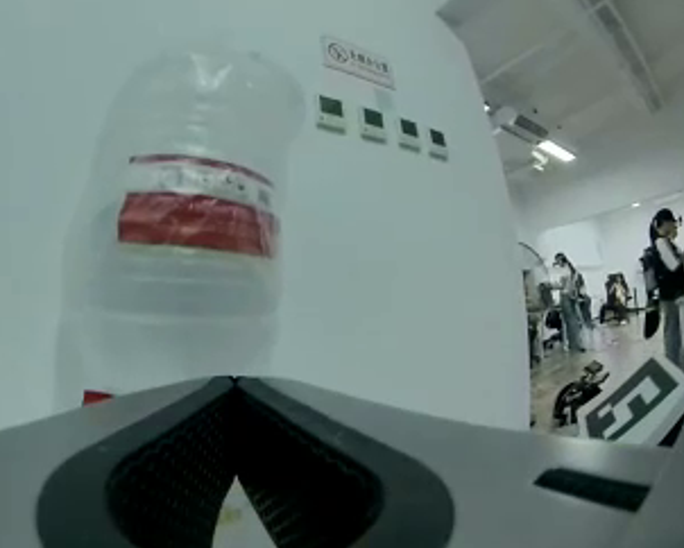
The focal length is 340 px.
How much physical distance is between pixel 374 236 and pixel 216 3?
2.393 ft

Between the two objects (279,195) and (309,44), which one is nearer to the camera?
(279,195)

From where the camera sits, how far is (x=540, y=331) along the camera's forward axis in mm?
5657

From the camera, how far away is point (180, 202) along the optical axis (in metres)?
0.317

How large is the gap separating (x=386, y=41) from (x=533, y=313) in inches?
234.53

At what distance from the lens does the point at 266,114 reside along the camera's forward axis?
41.2cm

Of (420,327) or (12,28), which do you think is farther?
(420,327)

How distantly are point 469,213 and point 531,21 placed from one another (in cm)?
345.8

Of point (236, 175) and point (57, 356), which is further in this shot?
point (57, 356)

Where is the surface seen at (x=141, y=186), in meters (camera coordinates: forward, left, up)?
(0.308, 0.208, 0.088)

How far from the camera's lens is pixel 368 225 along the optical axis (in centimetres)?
84.1

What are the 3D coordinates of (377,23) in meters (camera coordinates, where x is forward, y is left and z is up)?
(1.035, -0.170, 0.868)

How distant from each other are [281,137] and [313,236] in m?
0.312

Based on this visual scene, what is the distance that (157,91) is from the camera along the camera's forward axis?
0.323 meters

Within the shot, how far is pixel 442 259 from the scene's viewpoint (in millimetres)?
999

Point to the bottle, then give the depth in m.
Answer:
(186,229), 0.318 m

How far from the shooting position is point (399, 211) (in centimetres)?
91.9

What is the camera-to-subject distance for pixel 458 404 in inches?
38.29
